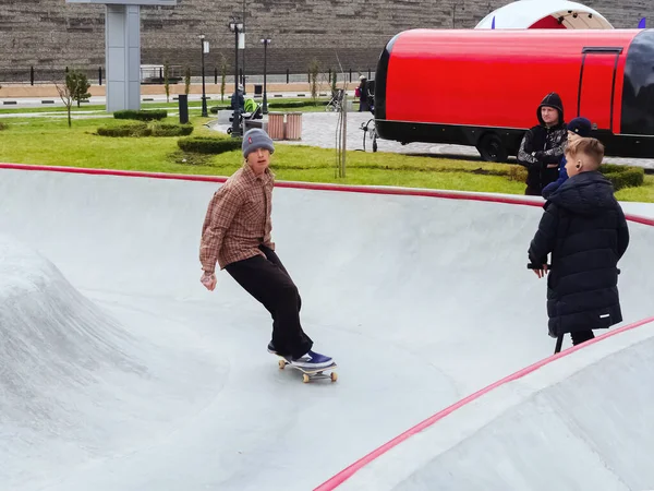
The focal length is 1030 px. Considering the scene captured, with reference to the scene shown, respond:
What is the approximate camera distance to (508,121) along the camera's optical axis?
1931 cm

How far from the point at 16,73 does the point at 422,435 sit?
48.3 metres

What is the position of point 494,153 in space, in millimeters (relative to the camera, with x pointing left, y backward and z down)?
(-3262, -20047, -1796)

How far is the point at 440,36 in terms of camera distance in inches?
792

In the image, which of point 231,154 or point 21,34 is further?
point 21,34

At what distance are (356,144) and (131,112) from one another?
29.8 ft

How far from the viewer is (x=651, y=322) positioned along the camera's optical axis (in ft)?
14.7

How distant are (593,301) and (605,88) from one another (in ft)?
43.3

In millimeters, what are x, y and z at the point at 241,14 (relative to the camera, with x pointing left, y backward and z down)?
(4723, -56750, -12725)

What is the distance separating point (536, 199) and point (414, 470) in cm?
630

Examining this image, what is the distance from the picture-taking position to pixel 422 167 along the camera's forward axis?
63.0 feet

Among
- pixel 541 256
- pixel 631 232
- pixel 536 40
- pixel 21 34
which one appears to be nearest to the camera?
pixel 541 256

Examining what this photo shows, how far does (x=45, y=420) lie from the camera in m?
5.39

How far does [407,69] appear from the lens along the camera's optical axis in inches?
808

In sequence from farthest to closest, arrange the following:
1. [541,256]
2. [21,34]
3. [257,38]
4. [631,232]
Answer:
1. [257,38]
2. [21,34]
3. [631,232]
4. [541,256]

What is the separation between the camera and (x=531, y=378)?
357 centimetres

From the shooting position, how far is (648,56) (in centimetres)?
1759

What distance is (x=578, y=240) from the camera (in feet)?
18.4

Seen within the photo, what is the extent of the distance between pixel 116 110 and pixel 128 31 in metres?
2.60

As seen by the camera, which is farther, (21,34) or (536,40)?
(21,34)

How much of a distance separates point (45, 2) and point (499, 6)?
33.4 m

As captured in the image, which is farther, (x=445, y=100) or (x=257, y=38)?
(x=257, y=38)

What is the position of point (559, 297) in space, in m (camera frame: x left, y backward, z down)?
(-1.29, -5.68, 0.29)
